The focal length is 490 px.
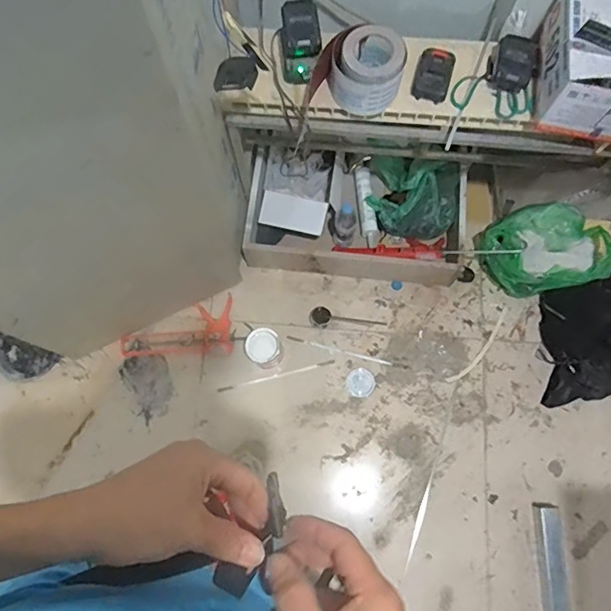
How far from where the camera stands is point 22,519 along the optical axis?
0.980ft

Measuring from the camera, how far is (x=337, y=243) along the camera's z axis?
1507 mm

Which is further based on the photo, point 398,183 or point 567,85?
point 398,183

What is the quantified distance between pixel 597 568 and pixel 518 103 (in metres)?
1.222

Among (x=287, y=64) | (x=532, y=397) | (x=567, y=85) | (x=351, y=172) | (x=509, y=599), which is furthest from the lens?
(x=351, y=172)

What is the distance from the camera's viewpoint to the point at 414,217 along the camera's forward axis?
4.835 feet

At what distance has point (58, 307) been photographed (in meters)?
1.097

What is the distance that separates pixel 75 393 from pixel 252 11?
117.1 centimetres

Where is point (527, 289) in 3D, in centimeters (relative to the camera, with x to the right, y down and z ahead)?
(65.4, -4.6, 145.0)

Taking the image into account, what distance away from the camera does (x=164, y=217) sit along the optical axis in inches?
38.48

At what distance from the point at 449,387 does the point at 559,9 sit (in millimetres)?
958

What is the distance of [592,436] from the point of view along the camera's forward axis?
1418mm

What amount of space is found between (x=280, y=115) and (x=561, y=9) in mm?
617

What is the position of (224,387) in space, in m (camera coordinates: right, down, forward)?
(-0.240, 0.245, 1.465)

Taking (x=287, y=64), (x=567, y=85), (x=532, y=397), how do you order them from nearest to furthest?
(x=567, y=85), (x=287, y=64), (x=532, y=397)

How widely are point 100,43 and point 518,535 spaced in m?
1.445

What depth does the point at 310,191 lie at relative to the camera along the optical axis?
161.8 cm

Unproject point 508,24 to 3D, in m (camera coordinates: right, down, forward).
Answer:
(0.451, -0.625, 1.095)

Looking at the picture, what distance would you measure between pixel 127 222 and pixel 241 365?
66.5 centimetres

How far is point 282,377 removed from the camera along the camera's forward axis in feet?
4.798

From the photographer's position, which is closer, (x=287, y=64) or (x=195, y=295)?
(x=287, y=64)

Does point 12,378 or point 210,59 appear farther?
point 12,378

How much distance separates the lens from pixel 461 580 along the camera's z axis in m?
1.306
